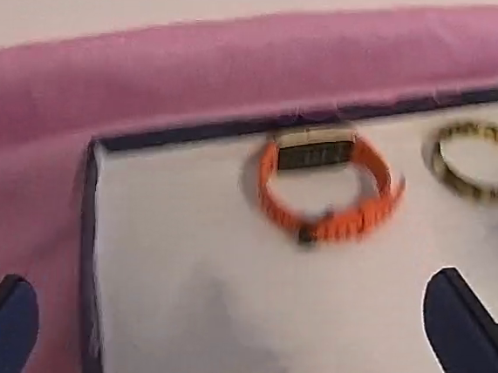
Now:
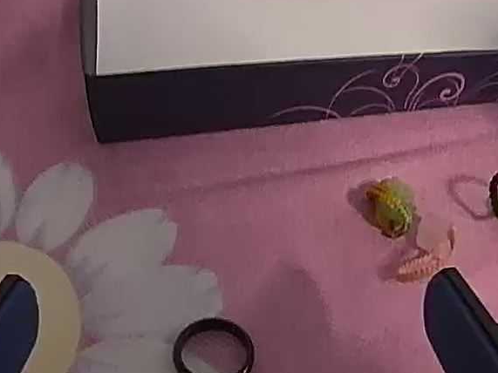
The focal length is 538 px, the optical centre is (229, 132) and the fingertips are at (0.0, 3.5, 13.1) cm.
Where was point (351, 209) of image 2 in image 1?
out of view
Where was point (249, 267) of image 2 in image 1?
out of view
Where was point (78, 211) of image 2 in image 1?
out of view
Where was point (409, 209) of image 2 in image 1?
out of view
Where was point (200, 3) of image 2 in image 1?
[226, 307]
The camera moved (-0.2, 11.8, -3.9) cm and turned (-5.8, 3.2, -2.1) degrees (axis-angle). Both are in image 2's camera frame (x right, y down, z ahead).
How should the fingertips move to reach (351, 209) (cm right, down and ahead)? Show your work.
Same point in image 1: out of view, so can't triangulate
Estimated depth ≈ 17.8 cm
Right of the camera = (x - centre x) * depth / focal length = (351 - 229) * 17.8 / 538 = 4.0 cm
Down from the camera = (y - centre y) * depth / focal length = (209 - 132) * 17.8 / 538 = 2.5 cm
From the fingertips = (right, down, depth) - fingertips = (4.0, 2.5, 17.8) - (0.0, 3.5, 13.1) = (4.0, -1.0, 4.7) cm
If I closed now, would that point be between the fingertips? no
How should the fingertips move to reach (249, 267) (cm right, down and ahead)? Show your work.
Same point in image 1: out of view, so can't triangulate
Estimated depth ≈ 16.0 cm
Right of the camera = (x - centre x) * depth / focal length = (249 - 229) * 16.0 / 538 = 0.6 cm
Down from the camera = (y - centre y) * depth / focal length = (267 - 132) * 16.0 / 538 = 4.0 cm
From the fingertips = (right, down, depth) - fingertips = (0.6, 4.0, 16.0) - (0.0, 3.5, 13.1) = (0.6, 0.5, 2.9) cm
If I closed now, would that point be between the fingertips? no
